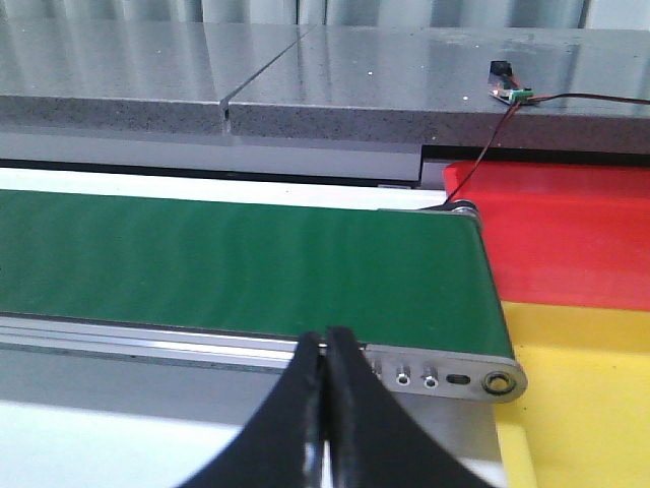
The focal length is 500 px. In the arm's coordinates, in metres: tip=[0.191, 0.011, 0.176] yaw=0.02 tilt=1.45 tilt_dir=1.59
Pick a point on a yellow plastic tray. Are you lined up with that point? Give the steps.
Yellow plastic tray: pixel (576, 431)
Spot straight below the gripper: below the image
Error right in the image ≈ 0.138 m
Error up in the image ≈ 0.117 m
Image right, in the arm's axes = (cos(yaw), sin(yaw)) = (cos(0.02), sin(0.02)) = (1.000, 0.020)
Image up, in the arm's axes = (-sin(yaw), cos(yaw)) = (-0.020, 1.000)
Move = error right * image right + error up * image up = 0.138 * (1.000, 0.020) + 0.117 * (-0.020, 1.000) = (0.136, 0.120) m
Goal = tip + move = (0.191, 0.011) + (0.136, 0.120) = (0.327, 0.131) m
Distance to move = sqrt(0.136^2 + 0.120^2) = 0.181 m
Lined up (within 0.02 m)? 0.181 >= 0.02, so no
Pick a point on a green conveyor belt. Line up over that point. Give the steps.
Green conveyor belt: pixel (400, 277)
Spot straight below the gripper: below the image
Error right in the image ≈ 0.042 m
Error up in the image ≈ 0.174 m
Image right, in the arm's axes = (cos(yaw), sin(yaw)) = (cos(0.02), sin(0.02)) = (1.000, 0.020)
Image up, in the arm's axes = (-sin(yaw), cos(yaw)) = (-0.020, 1.000)
Move = error right * image right + error up * image up = 0.042 * (1.000, 0.020) + 0.174 * (-0.020, 1.000) = (0.039, 0.175) m
Goal = tip + move = (0.191, 0.011) + (0.039, 0.175) = (0.230, 0.186) m
Distance to move = sqrt(0.039^2 + 0.175^2) = 0.179 m
Already lined up (within 0.02 m)? 0.179 >= 0.02, so no
